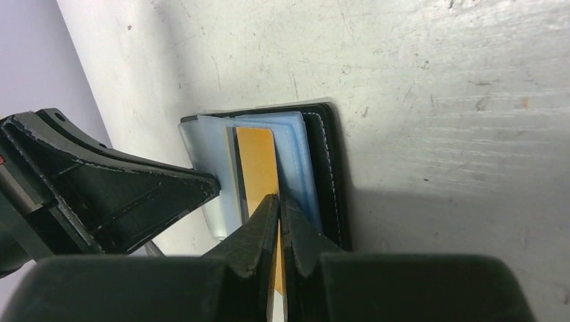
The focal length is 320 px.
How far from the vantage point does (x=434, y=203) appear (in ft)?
0.32

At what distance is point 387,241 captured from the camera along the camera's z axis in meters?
0.12

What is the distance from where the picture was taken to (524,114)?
0.07m

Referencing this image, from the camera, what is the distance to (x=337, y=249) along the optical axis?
0.09m

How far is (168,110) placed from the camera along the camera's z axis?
0.27 meters

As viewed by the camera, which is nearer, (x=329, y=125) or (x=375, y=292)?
(x=375, y=292)

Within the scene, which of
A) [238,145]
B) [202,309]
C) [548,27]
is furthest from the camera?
[238,145]

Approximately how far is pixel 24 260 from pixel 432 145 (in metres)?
0.23

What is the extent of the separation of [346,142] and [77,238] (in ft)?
0.55

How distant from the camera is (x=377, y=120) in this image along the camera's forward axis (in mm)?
106

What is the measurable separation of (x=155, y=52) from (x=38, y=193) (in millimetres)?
135

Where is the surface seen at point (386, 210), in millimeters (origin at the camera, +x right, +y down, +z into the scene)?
(37, 18, 116)

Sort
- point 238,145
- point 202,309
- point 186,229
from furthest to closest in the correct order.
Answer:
1. point 186,229
2. point 238,145
3. point 202,309

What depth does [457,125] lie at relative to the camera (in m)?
0.09

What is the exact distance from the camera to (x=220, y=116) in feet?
0.63

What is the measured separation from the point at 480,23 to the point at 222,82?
136 millimetres

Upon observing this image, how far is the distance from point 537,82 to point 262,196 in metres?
0.13

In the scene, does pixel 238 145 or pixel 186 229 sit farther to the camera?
pixel 186 229

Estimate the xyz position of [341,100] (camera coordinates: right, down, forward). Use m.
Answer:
(0.020, -0.022, 0.115)

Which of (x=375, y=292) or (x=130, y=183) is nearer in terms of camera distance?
(x=375, y=292)

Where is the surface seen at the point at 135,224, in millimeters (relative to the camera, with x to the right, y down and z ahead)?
(-97, 41, 207)

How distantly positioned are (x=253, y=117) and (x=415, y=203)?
0.09m

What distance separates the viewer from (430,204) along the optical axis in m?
0.10
